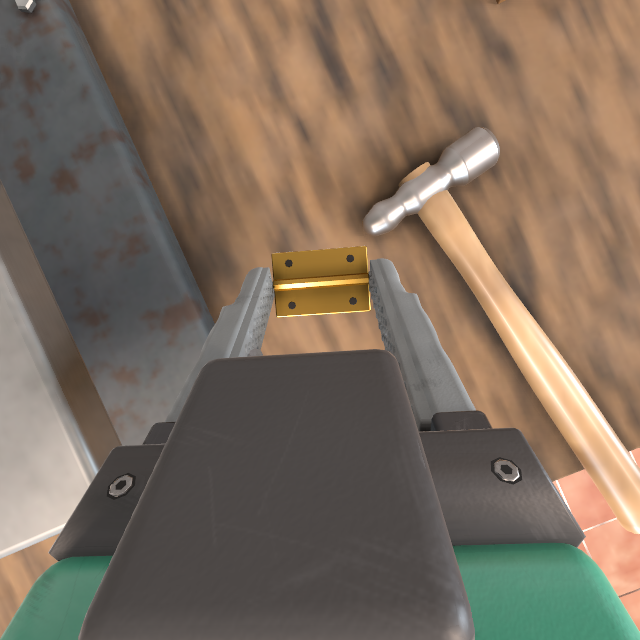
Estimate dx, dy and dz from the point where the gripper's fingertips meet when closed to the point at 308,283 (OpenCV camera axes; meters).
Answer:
(-0.006, 0.003, -0.001)

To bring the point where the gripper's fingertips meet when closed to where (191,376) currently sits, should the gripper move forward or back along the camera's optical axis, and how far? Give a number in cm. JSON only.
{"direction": "back", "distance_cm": 7.0}

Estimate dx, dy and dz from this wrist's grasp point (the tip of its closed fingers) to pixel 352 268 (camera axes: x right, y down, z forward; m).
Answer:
(0.017, -0.005, 0.001)

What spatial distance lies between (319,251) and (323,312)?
3.2 centimetres

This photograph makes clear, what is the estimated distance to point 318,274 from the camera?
16.9 cm

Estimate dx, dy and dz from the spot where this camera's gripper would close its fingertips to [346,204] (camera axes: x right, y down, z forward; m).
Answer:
(0.020, -0.069, 0.087)

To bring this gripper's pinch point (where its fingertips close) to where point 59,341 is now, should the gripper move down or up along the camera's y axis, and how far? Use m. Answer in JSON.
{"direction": "down", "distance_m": 0.030}

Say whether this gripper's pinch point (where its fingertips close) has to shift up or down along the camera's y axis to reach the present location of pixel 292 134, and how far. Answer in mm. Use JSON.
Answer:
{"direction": "up", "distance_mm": 124}

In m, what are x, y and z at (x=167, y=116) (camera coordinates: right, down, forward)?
(-0.121, -0.162, 0.259)

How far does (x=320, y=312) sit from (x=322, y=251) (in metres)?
0.032

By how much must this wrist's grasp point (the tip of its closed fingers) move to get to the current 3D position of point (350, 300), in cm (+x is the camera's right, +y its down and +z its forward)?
(1.6, 1.1, 0.2)

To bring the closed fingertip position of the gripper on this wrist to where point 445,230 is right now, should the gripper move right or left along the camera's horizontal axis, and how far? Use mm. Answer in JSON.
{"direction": "right", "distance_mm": 89}

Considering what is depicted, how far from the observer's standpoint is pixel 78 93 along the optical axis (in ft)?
0.760

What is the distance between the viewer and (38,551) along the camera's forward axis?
27.8 centimetres

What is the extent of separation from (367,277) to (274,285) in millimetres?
48

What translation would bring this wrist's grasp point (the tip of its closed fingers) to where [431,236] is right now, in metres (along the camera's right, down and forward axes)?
(0.086, -0.043, 0.085)

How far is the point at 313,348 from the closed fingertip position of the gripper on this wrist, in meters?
0.103

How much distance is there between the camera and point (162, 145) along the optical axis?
0.853 feet

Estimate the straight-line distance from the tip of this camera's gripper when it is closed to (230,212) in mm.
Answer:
133

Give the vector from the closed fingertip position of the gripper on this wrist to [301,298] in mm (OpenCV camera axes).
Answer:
(-10, 10, 3)
